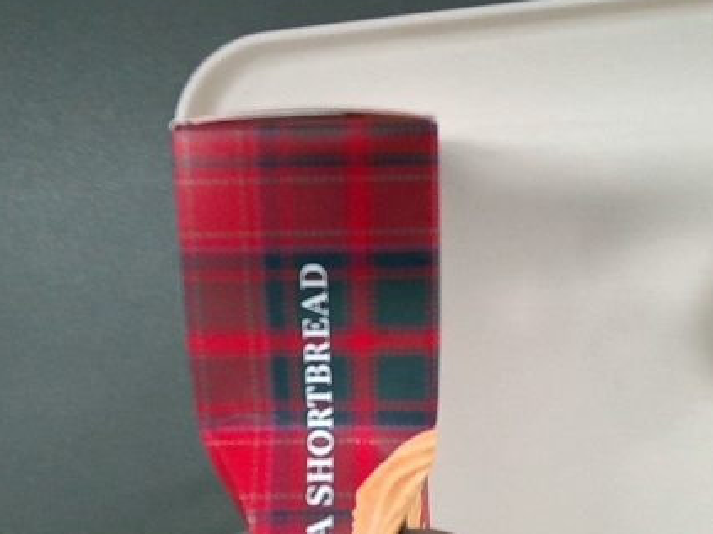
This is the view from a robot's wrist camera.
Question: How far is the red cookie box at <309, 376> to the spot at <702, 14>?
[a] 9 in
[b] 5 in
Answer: a

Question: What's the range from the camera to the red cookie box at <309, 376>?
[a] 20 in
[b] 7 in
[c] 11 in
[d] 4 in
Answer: d

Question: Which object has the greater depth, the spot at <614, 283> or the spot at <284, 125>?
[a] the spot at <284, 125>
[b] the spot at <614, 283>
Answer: b

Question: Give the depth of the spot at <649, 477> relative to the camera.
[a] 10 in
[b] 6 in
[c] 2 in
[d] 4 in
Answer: a

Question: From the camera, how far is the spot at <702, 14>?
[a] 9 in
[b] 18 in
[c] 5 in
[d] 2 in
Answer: a

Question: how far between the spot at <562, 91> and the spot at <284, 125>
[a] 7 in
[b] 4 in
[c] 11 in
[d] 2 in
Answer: a

